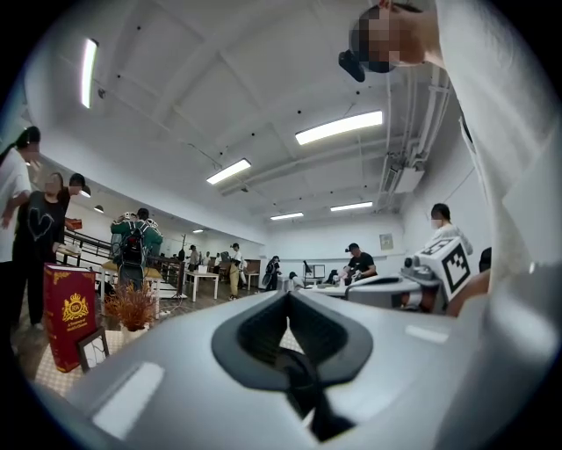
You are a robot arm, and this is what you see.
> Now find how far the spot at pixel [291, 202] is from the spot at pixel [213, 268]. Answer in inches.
172.7 in.
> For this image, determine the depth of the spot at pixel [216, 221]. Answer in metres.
3.841 m.
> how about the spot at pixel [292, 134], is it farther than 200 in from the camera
Nope.
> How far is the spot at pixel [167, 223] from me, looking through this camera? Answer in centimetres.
509.5 cm.
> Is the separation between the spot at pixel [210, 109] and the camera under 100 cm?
Nope.
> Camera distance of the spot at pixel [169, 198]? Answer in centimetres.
267.7 cm.
